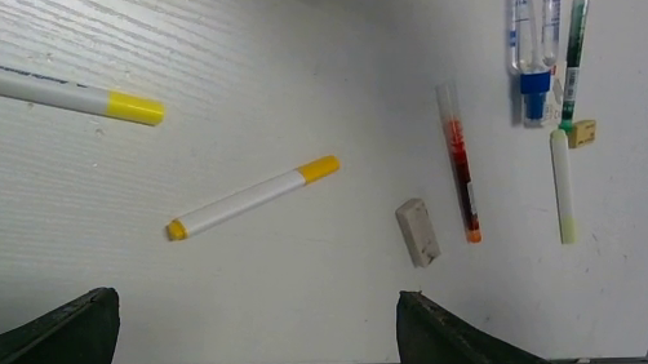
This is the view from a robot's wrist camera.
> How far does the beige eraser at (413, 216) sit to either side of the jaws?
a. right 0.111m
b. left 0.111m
a
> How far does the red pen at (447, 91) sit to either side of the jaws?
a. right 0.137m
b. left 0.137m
a
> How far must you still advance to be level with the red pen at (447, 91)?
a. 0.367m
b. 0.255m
b
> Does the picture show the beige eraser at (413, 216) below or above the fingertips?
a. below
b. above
b
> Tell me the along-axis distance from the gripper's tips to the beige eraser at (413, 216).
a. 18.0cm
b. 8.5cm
a
